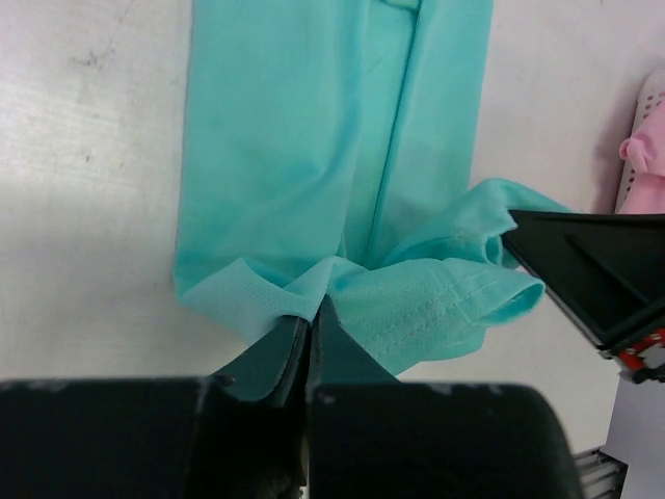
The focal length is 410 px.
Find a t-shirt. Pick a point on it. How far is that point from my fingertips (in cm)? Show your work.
Where the fingertips would meet: pixel (316, 301), depth ≈ 14.9 cm
T-shirt: pixel (312, 156), depth ≈ 25.5 cm
Forward = object depth − fingertip depth = 25.5 − 14.9 = 10.6 cm
Right of the fingertips ≈ -0.6 cm
Down from the fingertips ≈ -7.8 cm
Total distance = √(forward² + right² + down²) = √(10.6² + (-0.6)² + (-7.8)²) = 13.2 cm
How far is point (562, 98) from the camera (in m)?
0.409
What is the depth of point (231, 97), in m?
0.227
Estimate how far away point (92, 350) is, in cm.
20.8
